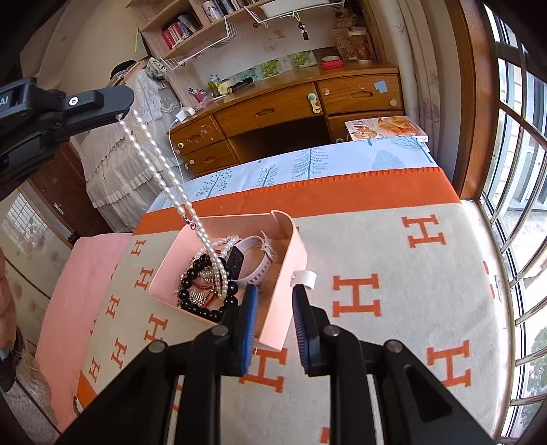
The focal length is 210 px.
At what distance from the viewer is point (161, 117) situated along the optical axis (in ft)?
3.30

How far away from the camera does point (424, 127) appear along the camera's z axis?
602 millimetres

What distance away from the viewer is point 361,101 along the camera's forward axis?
2.099 ft

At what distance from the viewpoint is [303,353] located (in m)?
0.07

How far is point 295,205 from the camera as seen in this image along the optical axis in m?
0.29

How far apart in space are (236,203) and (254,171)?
0.312 feet

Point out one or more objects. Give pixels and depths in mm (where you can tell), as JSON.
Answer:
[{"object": "orange H-patterned blanket", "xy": [410, 274], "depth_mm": 171}, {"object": "black bead bracelet", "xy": [202, 310]}, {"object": "pink tray", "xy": [291, 240]}, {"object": "white pearl necklace", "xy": [165, 165]}, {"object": "white watch", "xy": [260, 252]}, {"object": "white tag", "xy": [304, 277], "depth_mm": 182}]

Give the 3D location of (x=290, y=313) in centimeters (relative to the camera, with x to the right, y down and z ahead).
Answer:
(1.5, 7.4, 19.1)

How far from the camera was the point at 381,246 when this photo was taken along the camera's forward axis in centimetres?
20.3

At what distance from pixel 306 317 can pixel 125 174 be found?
159.8 cm

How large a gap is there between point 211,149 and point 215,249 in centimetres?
91.0

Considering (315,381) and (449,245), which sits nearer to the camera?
(315,381)

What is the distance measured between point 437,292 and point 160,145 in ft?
4.51

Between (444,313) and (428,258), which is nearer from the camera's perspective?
(444,313)

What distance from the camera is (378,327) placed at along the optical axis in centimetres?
15.5

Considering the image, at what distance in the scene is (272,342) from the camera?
0.16 metres

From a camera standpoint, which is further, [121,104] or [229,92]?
[229,92]

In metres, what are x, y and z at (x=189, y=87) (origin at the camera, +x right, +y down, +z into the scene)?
(-0.544, -0.955, 1.020)
